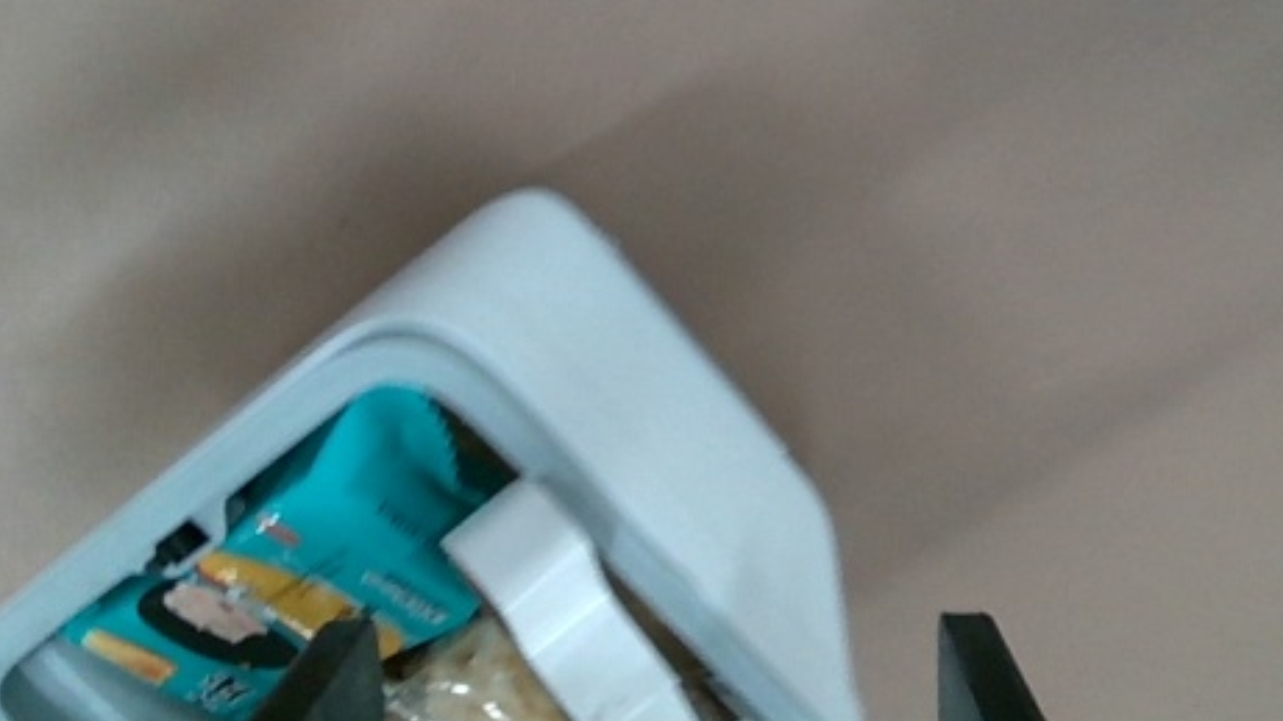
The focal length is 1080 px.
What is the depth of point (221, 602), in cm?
21.0
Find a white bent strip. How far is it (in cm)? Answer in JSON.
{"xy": [563, 652], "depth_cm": 18.1}
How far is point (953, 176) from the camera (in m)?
0.28
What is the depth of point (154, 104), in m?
0.28
